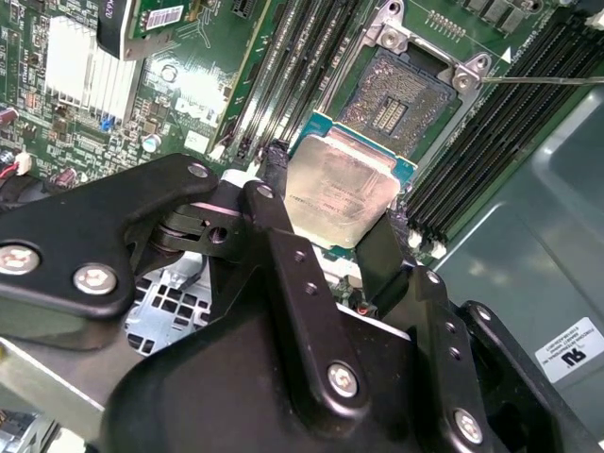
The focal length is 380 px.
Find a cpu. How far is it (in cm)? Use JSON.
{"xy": [345, 189], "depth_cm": 14.6}
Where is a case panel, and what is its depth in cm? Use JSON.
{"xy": [529, 256], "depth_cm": 20.1}
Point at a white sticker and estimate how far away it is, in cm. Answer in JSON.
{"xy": [569, 351], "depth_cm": 16.3}
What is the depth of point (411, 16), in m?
0.186
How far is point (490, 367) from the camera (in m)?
0.104
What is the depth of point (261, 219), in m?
0.100
